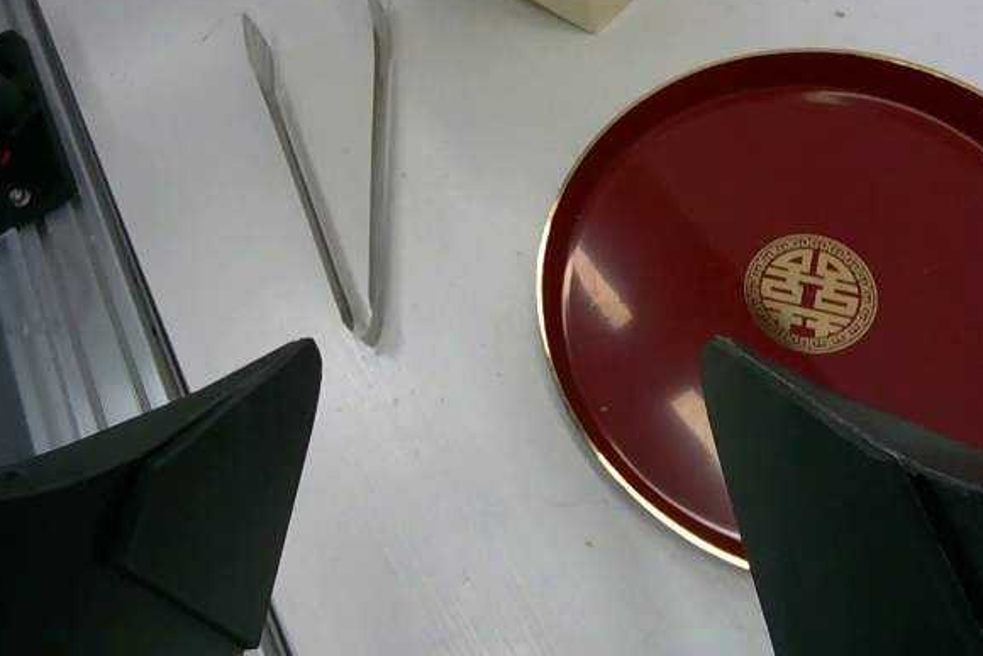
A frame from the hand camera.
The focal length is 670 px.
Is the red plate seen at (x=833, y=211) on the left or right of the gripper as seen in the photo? right
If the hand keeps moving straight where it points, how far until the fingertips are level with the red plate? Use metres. roughly 0.188 metres
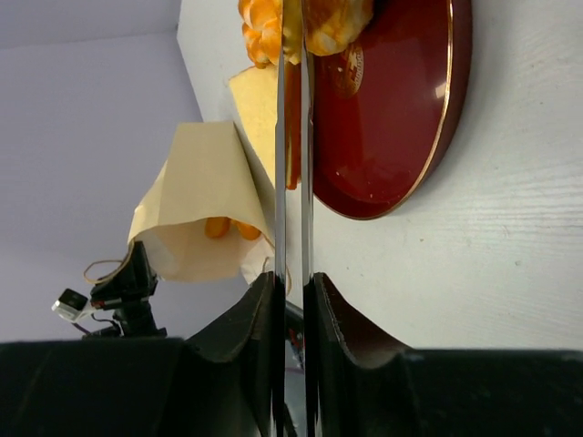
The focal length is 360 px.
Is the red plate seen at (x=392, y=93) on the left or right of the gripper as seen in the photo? right
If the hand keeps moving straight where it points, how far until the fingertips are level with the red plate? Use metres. roughly 0.182 metres
